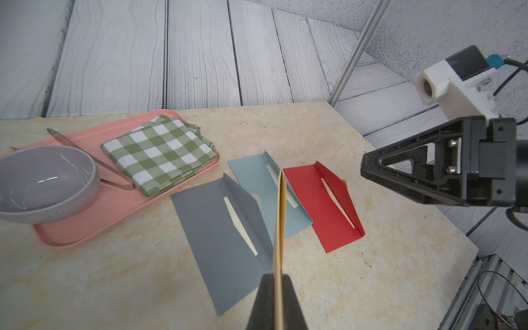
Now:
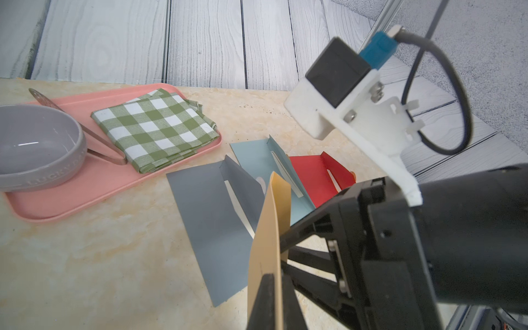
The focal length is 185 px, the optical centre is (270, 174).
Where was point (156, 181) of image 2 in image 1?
[162, 203]
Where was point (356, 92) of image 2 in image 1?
moved
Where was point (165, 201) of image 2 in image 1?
[170, 221]
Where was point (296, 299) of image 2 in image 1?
on the gripper
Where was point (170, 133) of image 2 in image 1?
[172, 156]
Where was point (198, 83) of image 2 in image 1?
[196, 105]
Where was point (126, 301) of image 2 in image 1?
[140, 314]
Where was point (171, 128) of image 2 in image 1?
[173, 152]
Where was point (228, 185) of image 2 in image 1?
[227, 201]
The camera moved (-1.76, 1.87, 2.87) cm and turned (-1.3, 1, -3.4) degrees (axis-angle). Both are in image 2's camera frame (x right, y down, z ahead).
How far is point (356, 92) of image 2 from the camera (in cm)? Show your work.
Match in image 1: it moved, so can't triangulate
Estimated depth ≈ 9.2 cm
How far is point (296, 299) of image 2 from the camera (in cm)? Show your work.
Match in image 1: it moves with the camera, so can't triangulate
Estimated depth ≈ 7.3 cm
